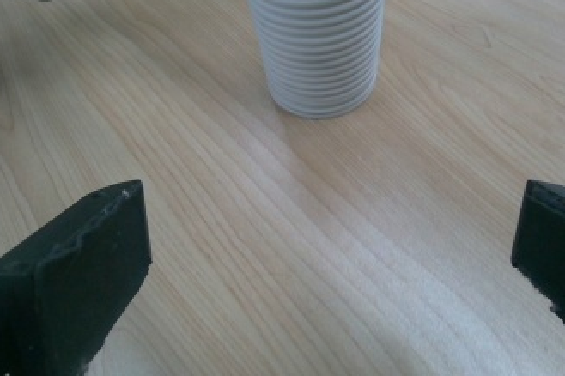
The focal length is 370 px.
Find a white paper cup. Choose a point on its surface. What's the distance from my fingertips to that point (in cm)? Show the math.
Where the fingertips would meet: pixel (325, 191), depth ≈ 11.2 cm
White paper cup: pixel (316, 2), depth ≈ 16.3 cm
Forward = object depth − fingertip depth = 16.3 − 11.2 = 5.1 cm
Right of the fingertips ≈ 0.0 cm
Down from the fingertips ≈ -8.0 cm
Total distance = √(forward² + right² + down²) = √(5.1² + 0.0² + (-8.0)²) = 9.5 cm
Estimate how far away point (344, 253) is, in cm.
18.9
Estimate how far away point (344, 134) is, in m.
0.226
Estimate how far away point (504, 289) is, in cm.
17.2
